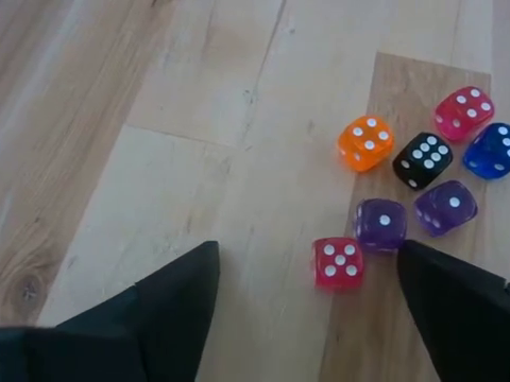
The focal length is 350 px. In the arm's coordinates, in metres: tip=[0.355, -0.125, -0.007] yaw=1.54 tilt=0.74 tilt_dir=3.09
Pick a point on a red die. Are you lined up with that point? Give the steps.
Red die: at (464, 111)
Spot straight below the gripper: (313, 254)
Offset right in the picture ≈ 0.052 m
Offset up in the picture ≈ 0.047 m
Picture right, in the arm's axes = (cos(yaw), sin(yaw)) = (cos(1.54), sin(1.54)) = (0.031, 1.000)
Picture up, in the arm's axes = (-sin(yaw), cos(yaw)) = (-1.000, 0.031)
Move = offset right · picture right + offset up · picture up = 0.052 · (0.031, 1.000) + 0.047 · (-1.000, 0.031) = (-0.045, 0.053) m
Goal = tip + move = (0.355, -0.125) + (-0.045, 0.053) = (0.310, -0.072) m
Length of the move = √((-0.045)² + 0.053²) = 0.070 m
Lined up (within 0.02 m)? 0.070 ≥ 0.02, so no
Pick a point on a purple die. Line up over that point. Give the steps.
Purple die: at (445, 206)
Spot straight below the gripper: (313, 254)
Offset right in the picture ≈ 0.040 m
Offset up in the picture ≈ 0.012 m
Picture right, in the arm's axes = (cos(yaw), sin(yaw)) = (cos(1.54), sin(1.54)) = (0.031, 1.000)
Picture up, in the arm's axes = (-sin(yaw), cos(yaw)) = (-1.000, 0.031)
Move = offset right · picture right + offset up · picture up = 0.040 · (0.031, 1.000) + 0.012 · (-1.000, 0.031) = (-0.011, 0.040) m
Goal = tip + move = (0.355, -0.125) + (-0.011, 0.040) = (0.344, -0.085) m
Length of the move = √((-0.011)² + 0.040²) = 0.041 m
Lined up to begin with (within 0.02 m)? 0.041 ≥ 0.02, so no
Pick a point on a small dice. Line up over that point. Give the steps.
Small dice: at (497, 149)
Spot straight below the gripper: (313, 254)
Offset right in the picture ≈ 0.060 m
Offset up in the picture ≈ 0.032 m
Picture right, in the arm's axes = (cos(yaw), sin(yaw)) = (cos(1.54), sin(1.54)) = (0.031, 1.000)
Picture up, in the arm's axes = (-sin(yaw), cos(yaw)) = (-1.000, 0.031)
Move = offset right · picture right + offset up · picture up = 0.060 · (0.031, 1.000) + 0.032 · (-1.000, 0.031) = (-0.030, 0.061) m
Goal = tip + move = (0.355, -0.125) + (-0.030, 0.061) = (0.325, -0.064) m
Length of the move = √((-0.030)² + 0.061²) = 0.068 m
Lined up to begin with (within 0.02 m)? 0.068 ≥ 0.02, so no
